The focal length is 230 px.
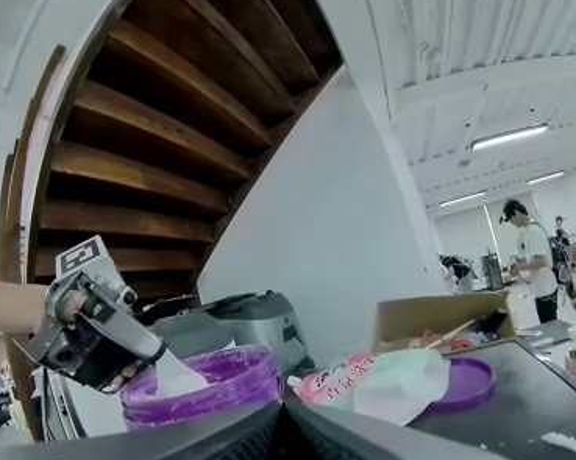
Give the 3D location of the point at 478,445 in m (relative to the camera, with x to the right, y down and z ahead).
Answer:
(0.216, 0.222, 0.144)

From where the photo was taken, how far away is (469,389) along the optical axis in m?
0.251

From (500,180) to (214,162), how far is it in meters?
4.804

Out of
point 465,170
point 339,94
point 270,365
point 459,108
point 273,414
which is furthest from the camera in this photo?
point 465,170

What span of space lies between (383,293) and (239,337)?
87.6 cm

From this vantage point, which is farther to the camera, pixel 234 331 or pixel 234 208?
pixel 234 208

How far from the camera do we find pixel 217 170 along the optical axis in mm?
1533

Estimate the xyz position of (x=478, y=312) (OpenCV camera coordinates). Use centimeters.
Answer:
(77.7, 29.6, 75.4)

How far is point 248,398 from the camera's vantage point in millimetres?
157

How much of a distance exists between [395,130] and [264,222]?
1.779 metres

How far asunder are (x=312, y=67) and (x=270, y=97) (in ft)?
1.170

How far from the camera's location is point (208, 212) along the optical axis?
1.725 m

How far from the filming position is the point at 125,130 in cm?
94.8

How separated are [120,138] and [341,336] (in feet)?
5.345

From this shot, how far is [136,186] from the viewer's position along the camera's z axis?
1.118m

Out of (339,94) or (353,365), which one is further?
(339,94)

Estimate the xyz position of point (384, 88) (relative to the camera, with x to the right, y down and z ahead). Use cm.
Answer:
(73.6, -114.0, 171.8)

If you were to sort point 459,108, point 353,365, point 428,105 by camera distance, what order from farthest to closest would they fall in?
point 459,108 > point 428,105 > point 353,365

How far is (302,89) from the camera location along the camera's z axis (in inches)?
64.94

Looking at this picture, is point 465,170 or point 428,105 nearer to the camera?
point 428,105

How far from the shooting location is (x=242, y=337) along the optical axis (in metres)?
1.023

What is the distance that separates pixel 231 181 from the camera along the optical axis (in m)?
1.714

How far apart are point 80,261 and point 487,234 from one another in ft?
17.016
